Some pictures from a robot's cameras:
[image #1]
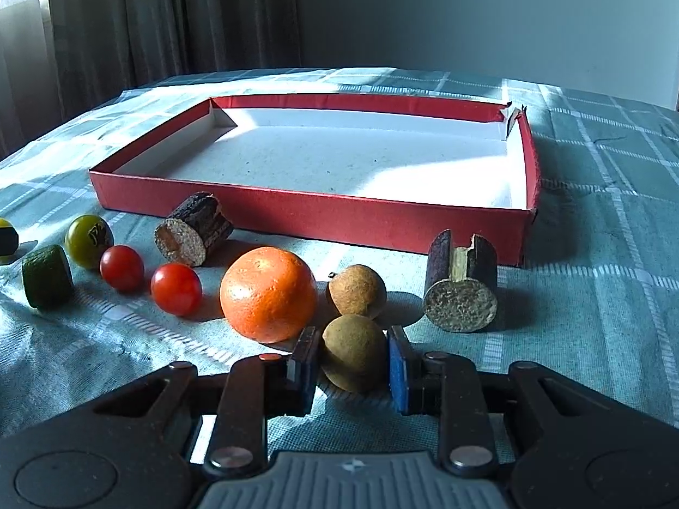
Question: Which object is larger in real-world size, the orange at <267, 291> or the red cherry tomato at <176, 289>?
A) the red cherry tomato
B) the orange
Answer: B

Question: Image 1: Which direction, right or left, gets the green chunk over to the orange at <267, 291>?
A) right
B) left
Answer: A

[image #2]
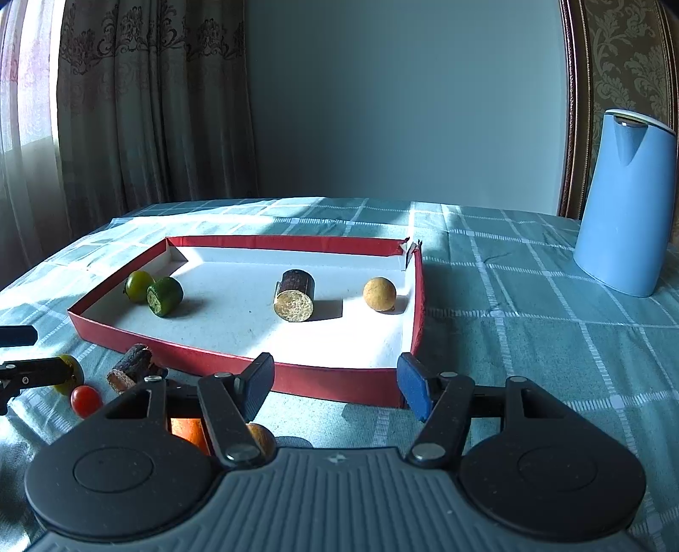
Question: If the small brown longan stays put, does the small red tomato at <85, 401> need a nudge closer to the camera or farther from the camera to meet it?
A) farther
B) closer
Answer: A

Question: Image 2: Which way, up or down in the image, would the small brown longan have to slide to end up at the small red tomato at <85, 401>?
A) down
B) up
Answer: A

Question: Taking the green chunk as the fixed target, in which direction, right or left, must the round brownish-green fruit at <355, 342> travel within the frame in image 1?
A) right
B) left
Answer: B

